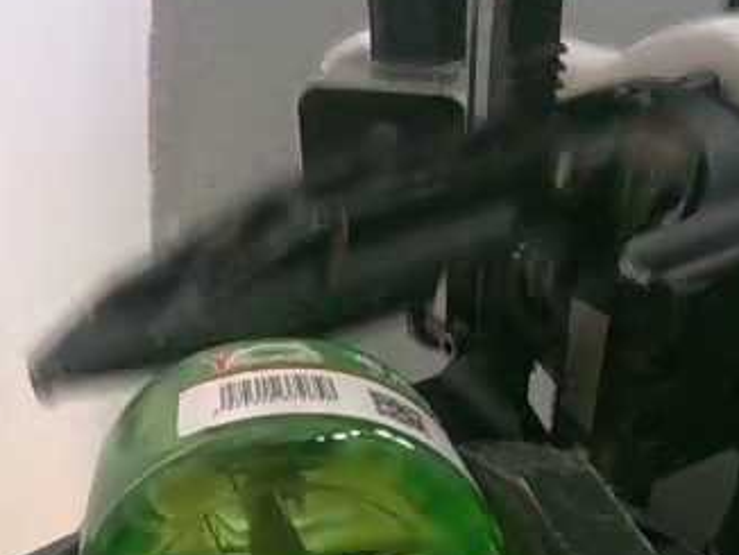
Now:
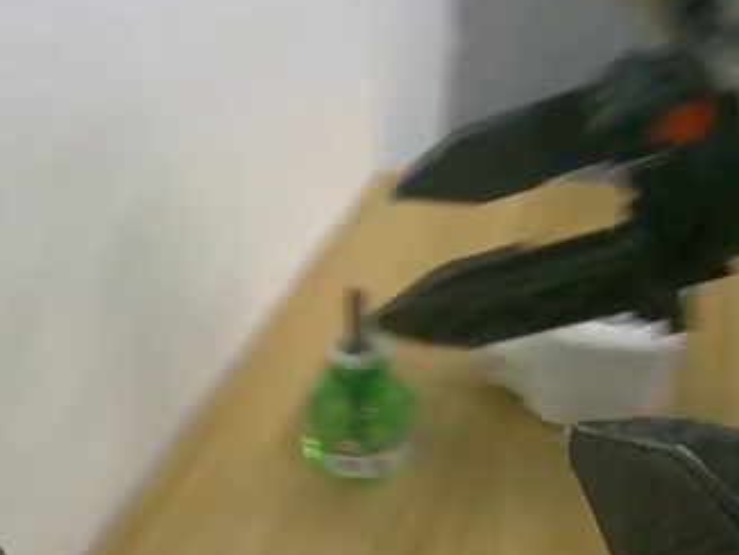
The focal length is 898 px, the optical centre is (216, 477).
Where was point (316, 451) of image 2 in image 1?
out of view
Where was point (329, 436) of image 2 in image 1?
out of view
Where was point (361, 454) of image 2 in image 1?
out of view
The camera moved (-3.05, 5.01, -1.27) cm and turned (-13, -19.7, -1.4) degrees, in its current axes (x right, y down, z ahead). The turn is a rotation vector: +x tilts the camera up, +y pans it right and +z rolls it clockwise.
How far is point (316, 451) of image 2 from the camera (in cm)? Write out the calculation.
In image 1: out of view, so can't triangulate
Depth ≈ 37.3 cm
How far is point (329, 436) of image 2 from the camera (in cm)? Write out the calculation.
In image 1: out of view, so can't triangulate
Depth ≈ 37.5 cm
